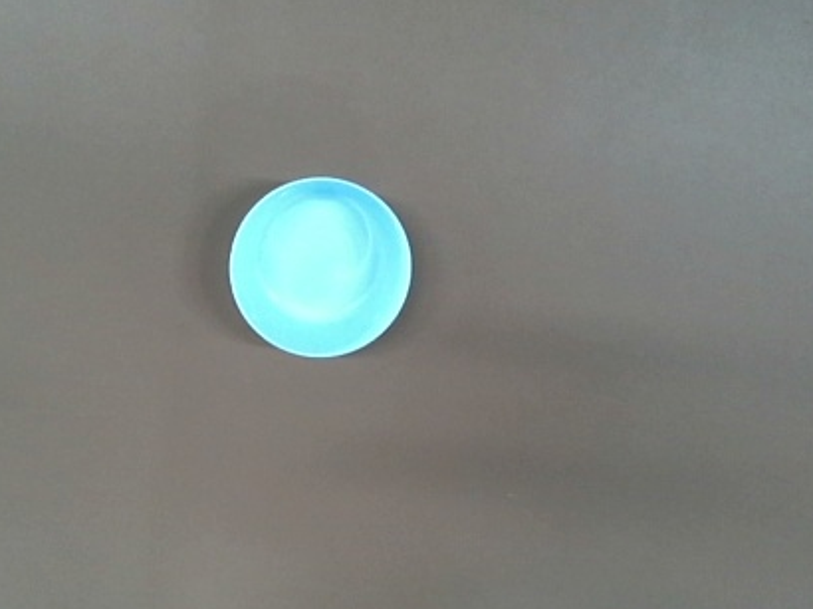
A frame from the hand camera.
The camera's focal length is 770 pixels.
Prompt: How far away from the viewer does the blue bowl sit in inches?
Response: 21.5 in.

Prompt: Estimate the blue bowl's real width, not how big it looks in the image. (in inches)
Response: 4.8 in.

